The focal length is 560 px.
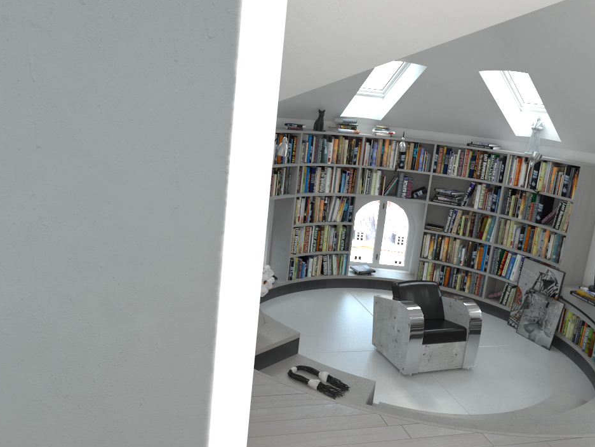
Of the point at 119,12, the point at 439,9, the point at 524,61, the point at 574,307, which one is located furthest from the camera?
the point at 574,307

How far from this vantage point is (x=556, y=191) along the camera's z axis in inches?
250

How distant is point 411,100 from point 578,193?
7.17 ft

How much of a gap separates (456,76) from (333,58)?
3.29 m

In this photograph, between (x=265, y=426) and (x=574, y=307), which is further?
(x=574, y=307)

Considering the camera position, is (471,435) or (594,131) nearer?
(471,435)

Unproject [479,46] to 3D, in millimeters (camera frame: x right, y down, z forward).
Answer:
(1856, -1804, 5675)

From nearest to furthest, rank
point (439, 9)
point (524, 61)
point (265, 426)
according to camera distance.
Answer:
point (439, 9)
point (265, 426)
point (524, 61)

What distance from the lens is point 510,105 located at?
6659 millimetres

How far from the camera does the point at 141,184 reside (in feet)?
6.55

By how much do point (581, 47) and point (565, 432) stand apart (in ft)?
9.97

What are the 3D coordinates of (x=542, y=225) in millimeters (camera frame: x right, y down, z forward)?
(2854, 22, 6511)

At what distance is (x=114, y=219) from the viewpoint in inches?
78.8

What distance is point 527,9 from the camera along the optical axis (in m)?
2.90

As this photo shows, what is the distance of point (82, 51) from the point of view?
1.84 meters

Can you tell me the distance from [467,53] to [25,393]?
5.27 meters

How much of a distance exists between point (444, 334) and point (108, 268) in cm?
402

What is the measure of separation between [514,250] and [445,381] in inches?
90.4

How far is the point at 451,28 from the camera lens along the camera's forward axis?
309 centimetres

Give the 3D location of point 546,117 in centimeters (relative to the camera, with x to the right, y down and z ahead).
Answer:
(295, -125, 660)

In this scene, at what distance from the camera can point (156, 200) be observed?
79.7 inches

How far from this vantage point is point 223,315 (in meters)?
2.20

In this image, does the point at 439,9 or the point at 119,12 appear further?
the point at 439,9
